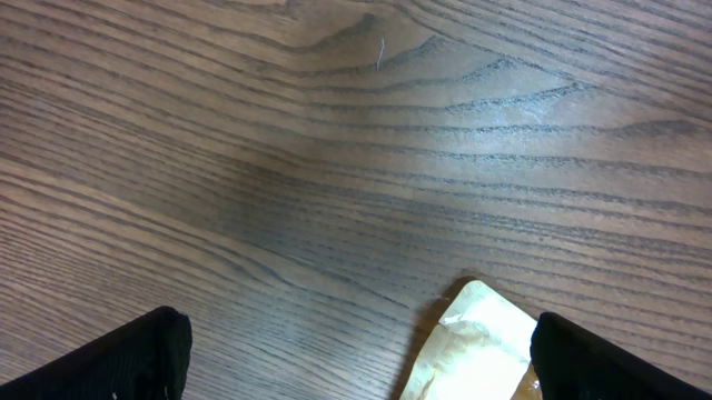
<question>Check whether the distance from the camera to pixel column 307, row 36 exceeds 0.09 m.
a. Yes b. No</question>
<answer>a</answer>
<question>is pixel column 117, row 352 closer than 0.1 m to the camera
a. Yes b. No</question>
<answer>a</answer>
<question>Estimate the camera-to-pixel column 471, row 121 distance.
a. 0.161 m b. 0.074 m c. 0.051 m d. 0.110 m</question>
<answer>a</answer>
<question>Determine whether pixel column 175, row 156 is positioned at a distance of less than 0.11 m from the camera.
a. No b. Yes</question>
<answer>a</answer>
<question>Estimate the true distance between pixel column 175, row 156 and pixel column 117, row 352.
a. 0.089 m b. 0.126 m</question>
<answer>b</answer>
